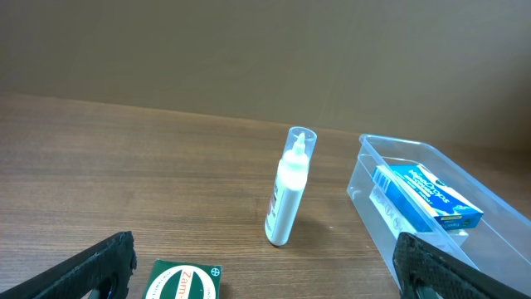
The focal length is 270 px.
If this photo were mirrored by mistake, on which side of the white bottle seen at (294,164) would the green pack appear, left or right? -> right
Would pulling the white bottle seen at (294,164) toward the green pack mean dragging it to the right in the image? -> no
Suppose a robot must pull the container seen at (491,246), not push it, so it ends up further off-centre in the image. Which side of the container seen at (491,246) should the gripper hold, left or right? -> right
To crop the white bottle seen at (294,164) out of the photo while keeping the green pack, which edge should you trim from: bottom or top? -> top
